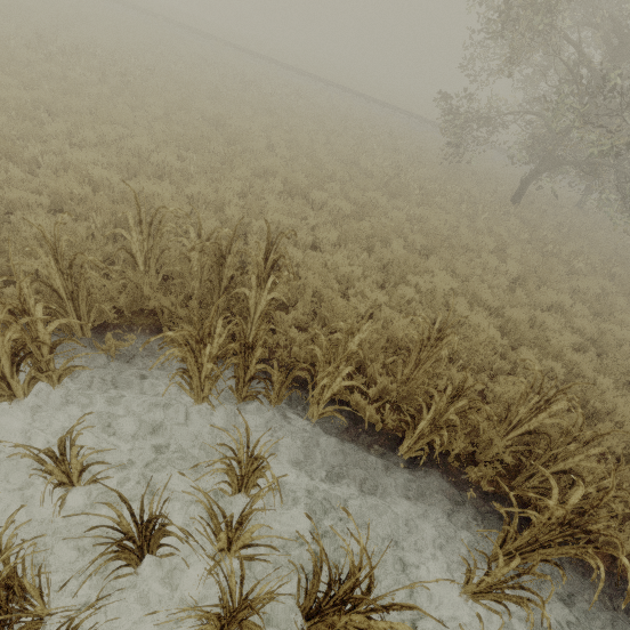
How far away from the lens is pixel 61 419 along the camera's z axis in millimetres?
4302

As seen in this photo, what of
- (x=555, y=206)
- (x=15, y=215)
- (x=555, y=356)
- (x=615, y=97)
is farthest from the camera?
(x=555, y=206)

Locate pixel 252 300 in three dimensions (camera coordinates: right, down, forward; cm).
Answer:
(-86, -18, 514)

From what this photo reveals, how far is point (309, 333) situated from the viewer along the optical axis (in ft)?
20.5

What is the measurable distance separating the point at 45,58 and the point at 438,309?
14796mm

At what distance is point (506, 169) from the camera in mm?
23524

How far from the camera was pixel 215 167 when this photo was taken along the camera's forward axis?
9.92 meters

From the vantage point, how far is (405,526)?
428cm

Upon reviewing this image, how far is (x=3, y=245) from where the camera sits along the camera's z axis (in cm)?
561

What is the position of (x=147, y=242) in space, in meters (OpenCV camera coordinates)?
(-2.31, -0.99, 5.20)

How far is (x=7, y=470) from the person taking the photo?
3819 mm

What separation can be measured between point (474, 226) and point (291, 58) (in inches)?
1312

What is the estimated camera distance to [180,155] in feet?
33.6

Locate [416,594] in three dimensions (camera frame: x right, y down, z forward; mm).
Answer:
(1111, 3062, 3803)

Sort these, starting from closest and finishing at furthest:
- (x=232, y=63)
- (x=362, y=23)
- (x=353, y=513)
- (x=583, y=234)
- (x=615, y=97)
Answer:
(x=353, y=513) < (x=615, y=97) < (x=583, y=234) < (x=232, y=63) < (x=362, y=23)

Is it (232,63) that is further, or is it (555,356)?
(232,63)

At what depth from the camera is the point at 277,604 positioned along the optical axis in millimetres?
3525

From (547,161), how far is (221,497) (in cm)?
1748

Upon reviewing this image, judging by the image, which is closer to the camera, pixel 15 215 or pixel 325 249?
pixel 15 215

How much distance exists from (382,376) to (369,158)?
12282 mm

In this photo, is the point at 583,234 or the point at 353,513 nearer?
the point at 353,513

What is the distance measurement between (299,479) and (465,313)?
4890 millimetres
